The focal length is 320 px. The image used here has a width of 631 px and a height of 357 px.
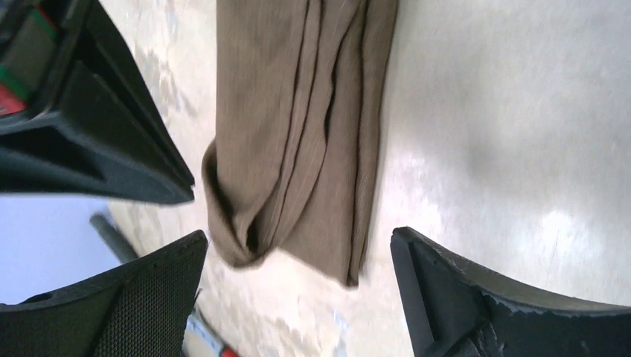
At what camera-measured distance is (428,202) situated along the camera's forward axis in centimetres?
19.7

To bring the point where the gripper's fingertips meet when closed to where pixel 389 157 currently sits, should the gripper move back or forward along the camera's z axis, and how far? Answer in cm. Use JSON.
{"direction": "forward", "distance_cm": 5.5}

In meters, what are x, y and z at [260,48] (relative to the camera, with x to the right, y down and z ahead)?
(-0.041, -0.090, 0.217)

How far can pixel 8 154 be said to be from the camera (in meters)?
0.088

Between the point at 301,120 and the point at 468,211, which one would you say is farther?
the point at 301,120

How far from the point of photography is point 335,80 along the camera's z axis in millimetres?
194

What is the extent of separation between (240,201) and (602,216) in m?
0.236

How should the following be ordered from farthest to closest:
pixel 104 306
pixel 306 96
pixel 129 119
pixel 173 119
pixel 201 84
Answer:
pixel 173 119
pixel 201 84
pixel 306 96
pixel 129 119
pixel 104 306

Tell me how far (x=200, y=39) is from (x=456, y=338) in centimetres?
28.7

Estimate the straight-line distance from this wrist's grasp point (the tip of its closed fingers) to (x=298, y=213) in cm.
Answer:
10.0

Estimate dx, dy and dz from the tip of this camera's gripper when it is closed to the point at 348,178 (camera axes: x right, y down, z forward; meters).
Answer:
(0.026, -0.027, 0.059)

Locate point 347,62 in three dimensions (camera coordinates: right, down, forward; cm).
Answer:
(1.5, -6.8, 18.1)

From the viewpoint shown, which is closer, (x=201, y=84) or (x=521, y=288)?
(x=521, y=288)

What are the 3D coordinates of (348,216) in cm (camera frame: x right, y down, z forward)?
(1.9, 2.4, 21.7)

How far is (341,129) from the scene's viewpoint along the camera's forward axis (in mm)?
198

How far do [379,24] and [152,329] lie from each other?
17.1 cm

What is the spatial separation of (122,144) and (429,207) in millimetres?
166

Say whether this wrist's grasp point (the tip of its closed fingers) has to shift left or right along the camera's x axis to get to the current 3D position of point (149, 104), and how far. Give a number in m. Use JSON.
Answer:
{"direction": "left", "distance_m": 0.054}

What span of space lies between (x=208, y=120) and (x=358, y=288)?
0.203m

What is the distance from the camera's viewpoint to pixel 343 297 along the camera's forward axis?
10.46 inches

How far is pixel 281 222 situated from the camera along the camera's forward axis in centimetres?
25.7

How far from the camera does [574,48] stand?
0.447 ft

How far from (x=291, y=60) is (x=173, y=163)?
0.118m

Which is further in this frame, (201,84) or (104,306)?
(201,84)

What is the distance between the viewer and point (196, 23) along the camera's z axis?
0.271 meters

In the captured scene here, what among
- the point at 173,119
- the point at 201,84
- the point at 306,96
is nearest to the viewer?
the point at 306,96

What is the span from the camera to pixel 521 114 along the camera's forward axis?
155mm
